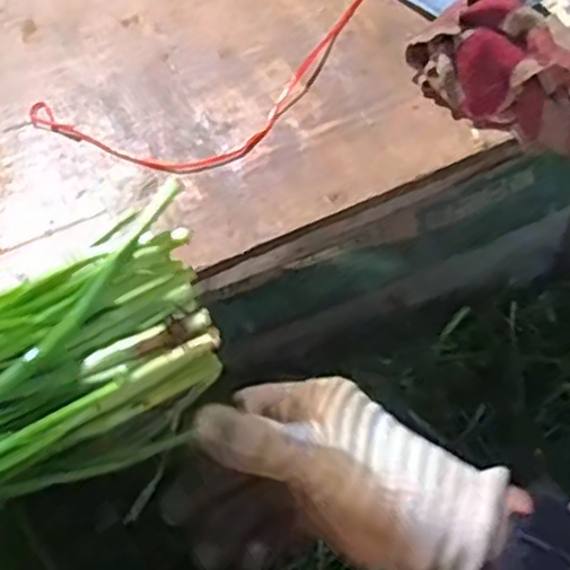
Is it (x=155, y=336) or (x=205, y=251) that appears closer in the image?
(x=155, y=336)

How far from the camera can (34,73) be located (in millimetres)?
610

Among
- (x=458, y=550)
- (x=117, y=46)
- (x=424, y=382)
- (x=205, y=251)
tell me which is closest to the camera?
(x=458, y=550)

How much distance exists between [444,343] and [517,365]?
73mm

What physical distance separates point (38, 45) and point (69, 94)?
0.218 feet

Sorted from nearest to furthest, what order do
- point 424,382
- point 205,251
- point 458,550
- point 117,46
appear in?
point 458,550 < point 205,251 < point 117,46 < point 424,382

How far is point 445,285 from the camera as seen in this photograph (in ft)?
2.974

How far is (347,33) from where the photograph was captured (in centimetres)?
61.9

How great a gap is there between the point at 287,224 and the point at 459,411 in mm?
284

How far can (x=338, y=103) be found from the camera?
0.578m

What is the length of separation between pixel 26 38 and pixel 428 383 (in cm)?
48.4

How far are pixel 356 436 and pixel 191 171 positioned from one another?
265 millimetres

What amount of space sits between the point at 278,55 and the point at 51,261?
24.1cm

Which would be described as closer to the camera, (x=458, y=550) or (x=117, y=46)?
(x=458, y=550)

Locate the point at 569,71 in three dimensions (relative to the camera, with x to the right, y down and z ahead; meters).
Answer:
(0.193, -0.145, 0.515)

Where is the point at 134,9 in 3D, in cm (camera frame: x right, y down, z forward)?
(-12.8, -23.6, 64.9)

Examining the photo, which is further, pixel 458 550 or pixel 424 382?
pixel 424 382

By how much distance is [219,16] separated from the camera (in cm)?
64.2

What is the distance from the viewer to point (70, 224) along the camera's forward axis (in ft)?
1.749

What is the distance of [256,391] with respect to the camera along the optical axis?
0.398 m

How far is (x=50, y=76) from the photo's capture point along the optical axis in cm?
60.8

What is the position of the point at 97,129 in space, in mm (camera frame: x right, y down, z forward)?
(-140, -117, 577)

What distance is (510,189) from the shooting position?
667 millimetres
